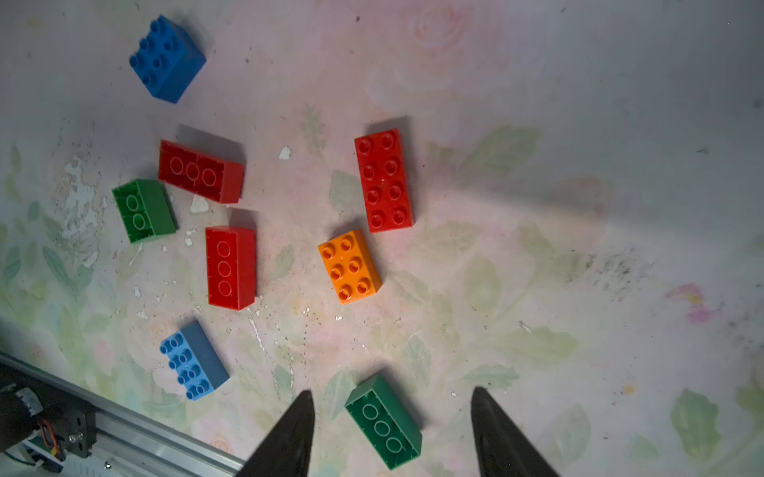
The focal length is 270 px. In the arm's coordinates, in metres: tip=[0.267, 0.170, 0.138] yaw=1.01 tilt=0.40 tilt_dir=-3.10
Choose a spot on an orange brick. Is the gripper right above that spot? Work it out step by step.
Orange brick: at (346, 255)
Going straight down, the gripper lands at: (423, 291)
Gap right in the picture: about -0.058 m
Gap up in the picture: about 0.027 m
Picture right, in the arm's axes = (cos(yaw), sin(yaw)) = (cos(1.01), sin(1.01)) = (0.532, 0.847)
Picture up, in the arm's axes = (-sin(yaw), cos(yaw)) = (-0.847, 0.532)
Move = gap right * picture right + gap up * picture up = -0.058 * (0.532, 0.847) + 0.027 * (-0.847, 0.532) = (-0.054, -0.035) m
New position = tip + move = (0.267, 0.170) + (-0.054, -0.035) = (0.213, 0.135) m
Distance to move = sqrt((-0.054)^2 + (-0.035)^2) = 0.064 m
Lined up (within 0.02 m)? 0.064 >= 0.02, so no
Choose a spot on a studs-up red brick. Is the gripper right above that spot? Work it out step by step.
Studs-up red brick: at (378, 148)
Going straight down, the gripper lands at: (423, 291)
Gap right in the picture: about -0.033 m
Gap up in the picture: about 0.101 m
Picture right, in the arm's axes = (cos(yaw), sin(yaw)) = (cos(1.01), sin(1.01)) = (0.532, 0.847)
Picture up, in the arm's axes = (-sin(yaw), cos(yaw)) = (-0.847, 0.532)
Move = gap right * picture right + gap up * picture up = -0.033 * (0.532, 0.847) + 0.101 * (-0.847, 0.532) = (-0.103, 0.026) m
New position = tip + move = (0.267, 0.170) + (-0.103, 0.026) = (0.164, 0.196) m
Distance to move = sqrt((-0.103)^2 + 0.026^2) = 0.106 m
Lined up (within 0.02 m)? 0.106 >= 0.02, so no
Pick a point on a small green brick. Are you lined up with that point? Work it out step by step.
Small green brick: at (383, 419)
Going straight down, the gripper lands at: (423, 291)
Gap right in the picture: about -0.028 m
Gap up in the picture: about -0.097 m
Picture right, in the arm's axes = (cos(yaw), sin(yaw)) = (cos(1.01), sin(1.01)) = (0.532, 0.847)
Picture up, in the arm's axes = (-sin(yaw), cos(yaw)) = (-0.847, 0.532)
Move = gap right * picture right + gap up * picture up = -0.028 * (0.532, 0.847) + (-0.097) * (-0.847, 0.532) = (0.067, -0.075) m
New position = tip + move = (0.267, 0.170) + (0.067, -0.075) = (0.334, 0.095) m
Distance to move = sqrt(0.067^2 + (-0.075)^2) = 0.101 m
Lined up (within 0.02 m)? 0.101 >= 0.02, so no
